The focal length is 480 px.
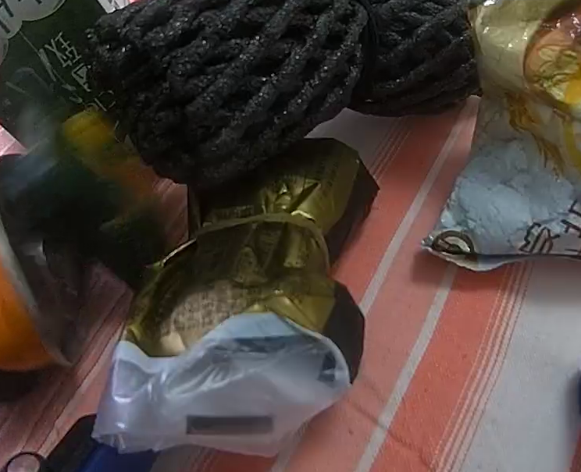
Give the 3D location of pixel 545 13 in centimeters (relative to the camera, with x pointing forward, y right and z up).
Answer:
(9.1, 5.7, 5.3)

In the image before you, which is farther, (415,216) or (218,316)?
(415,216)

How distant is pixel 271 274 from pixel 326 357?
21 millimetres

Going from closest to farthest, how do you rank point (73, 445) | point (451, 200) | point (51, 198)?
1. point (73, 445)
2. point (51, 198)
3. point (451, 200)

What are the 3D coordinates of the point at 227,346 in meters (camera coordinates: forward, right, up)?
(0.076, -0.010, -0.017)

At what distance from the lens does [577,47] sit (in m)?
0.088

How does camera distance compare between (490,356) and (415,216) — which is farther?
(415,216)

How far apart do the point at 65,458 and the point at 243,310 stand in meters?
0.046

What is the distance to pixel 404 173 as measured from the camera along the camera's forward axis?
145 mm

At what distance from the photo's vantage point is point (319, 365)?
77 millimetres

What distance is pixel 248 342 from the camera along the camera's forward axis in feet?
0.249

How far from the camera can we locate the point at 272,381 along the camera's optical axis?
0.075 metres

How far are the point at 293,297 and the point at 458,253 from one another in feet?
0.181

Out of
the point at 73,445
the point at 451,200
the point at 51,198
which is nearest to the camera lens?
the point at 73,445

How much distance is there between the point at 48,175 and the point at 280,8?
0.064 m

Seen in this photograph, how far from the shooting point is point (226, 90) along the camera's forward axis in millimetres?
94

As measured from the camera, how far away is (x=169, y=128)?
0.096 metres

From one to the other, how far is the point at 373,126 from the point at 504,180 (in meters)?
0.056

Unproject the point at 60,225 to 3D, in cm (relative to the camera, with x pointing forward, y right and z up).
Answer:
(10.4, -5.5, 0.2)

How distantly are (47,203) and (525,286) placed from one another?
12.2cm

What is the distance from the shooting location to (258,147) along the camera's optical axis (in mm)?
103

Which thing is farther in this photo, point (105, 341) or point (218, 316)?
point (105, 341)

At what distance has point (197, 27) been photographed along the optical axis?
0.090m
